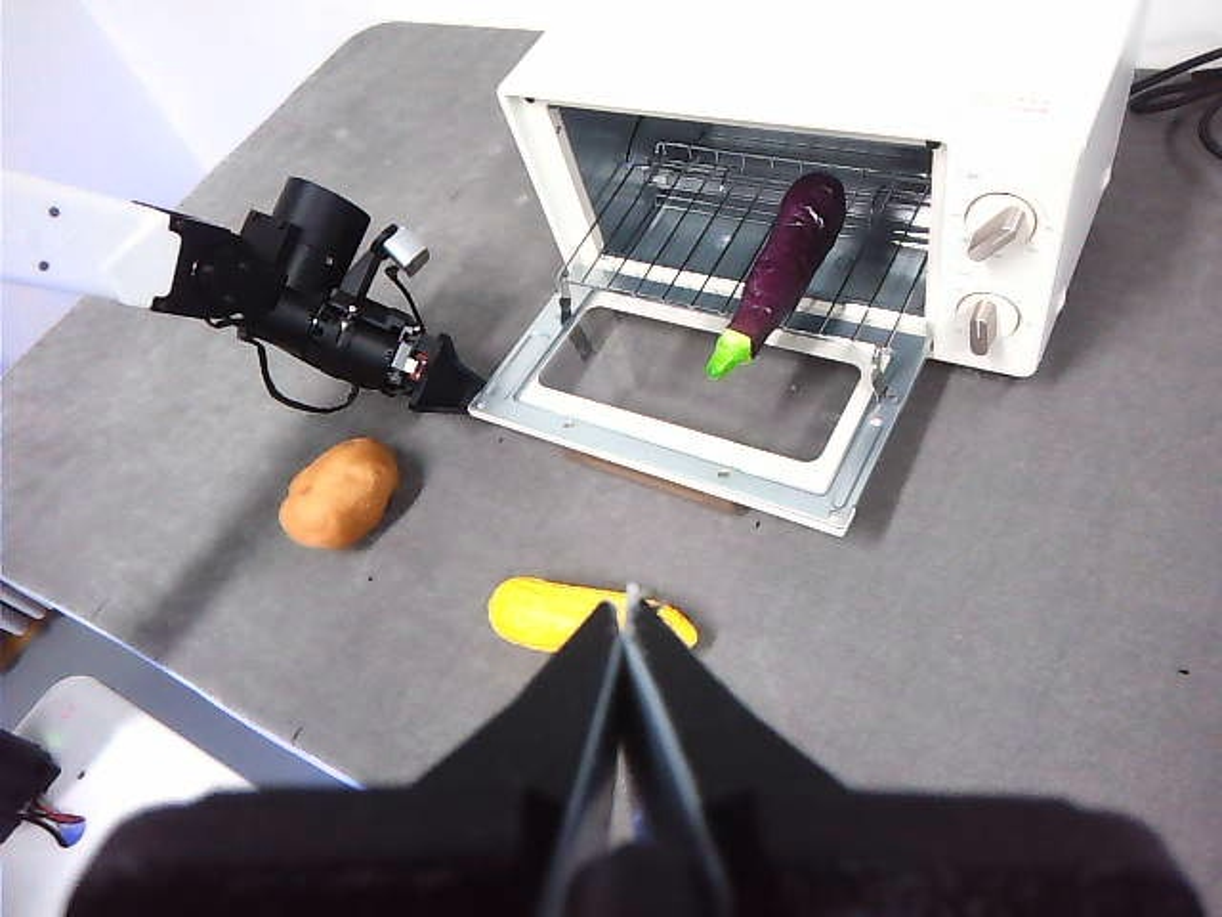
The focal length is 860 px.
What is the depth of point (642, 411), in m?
0.652
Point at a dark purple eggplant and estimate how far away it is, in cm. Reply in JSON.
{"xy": [787, 258], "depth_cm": 54.6}
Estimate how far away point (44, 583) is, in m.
0.686
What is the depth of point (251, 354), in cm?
79.0
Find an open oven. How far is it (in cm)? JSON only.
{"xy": [1032, 98], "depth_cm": 44.3}
